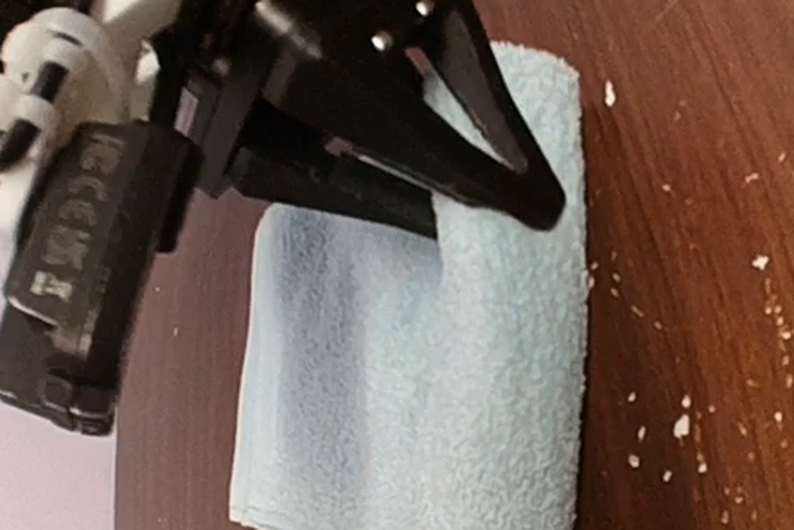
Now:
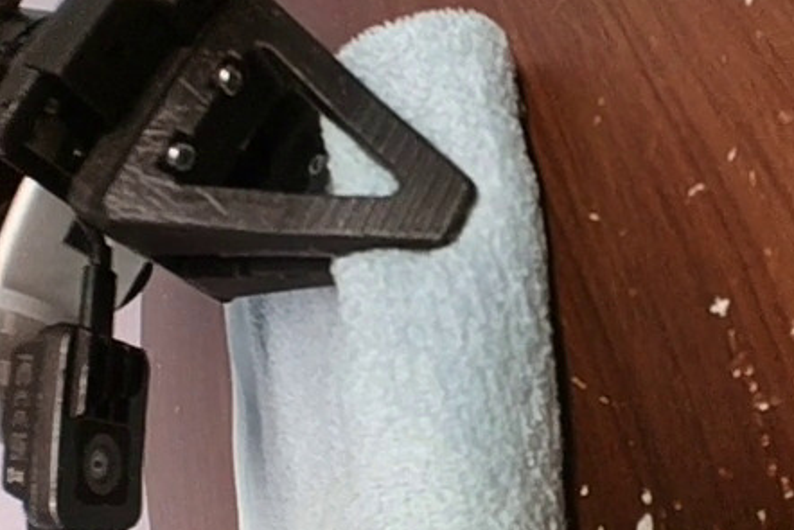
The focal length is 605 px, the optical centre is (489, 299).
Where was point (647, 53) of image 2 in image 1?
[725, 73]
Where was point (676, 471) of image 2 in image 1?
[712, 382]
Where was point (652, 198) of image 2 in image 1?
[716, 179]
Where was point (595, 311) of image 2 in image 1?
[658, 258]
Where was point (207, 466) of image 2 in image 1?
[209, 384]
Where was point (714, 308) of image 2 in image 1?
[755, 263]
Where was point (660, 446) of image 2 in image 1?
[701, 362]
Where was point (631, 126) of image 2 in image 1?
[705, 125]
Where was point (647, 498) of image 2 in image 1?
[686, 403]
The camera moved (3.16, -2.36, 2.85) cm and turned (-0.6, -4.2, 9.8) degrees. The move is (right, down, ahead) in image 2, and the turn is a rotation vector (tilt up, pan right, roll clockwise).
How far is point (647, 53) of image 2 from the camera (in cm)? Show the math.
Same point in image 1: (725, 73)
Lens distortion: too large to triangulate
Depth by eye ≈ 12.0 cm
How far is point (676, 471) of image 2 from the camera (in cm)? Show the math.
Same point in image 1: (712, 382)
Lens distortion: too large to triangulate
Depth by eye ≈ 10.5 cm
